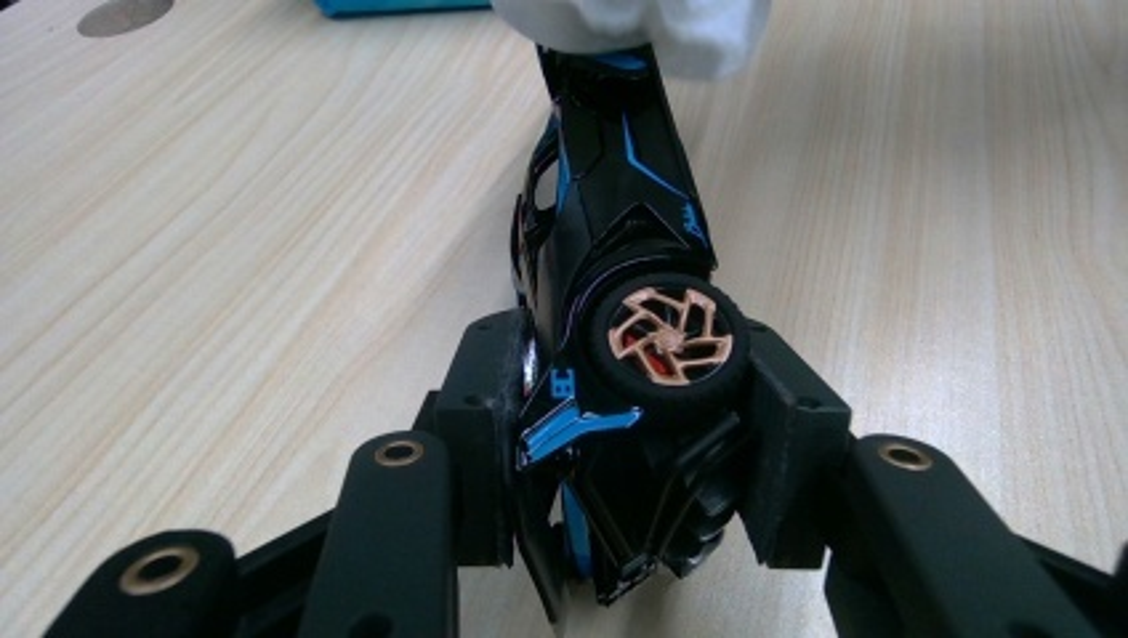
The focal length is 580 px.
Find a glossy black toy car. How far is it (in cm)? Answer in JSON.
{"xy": [639, 338], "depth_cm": 8.2}
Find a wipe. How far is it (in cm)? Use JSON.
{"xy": [703, 33], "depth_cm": 11.9}
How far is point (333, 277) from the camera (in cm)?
18.2
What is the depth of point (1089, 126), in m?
0.193
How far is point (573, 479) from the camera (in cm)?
8.2
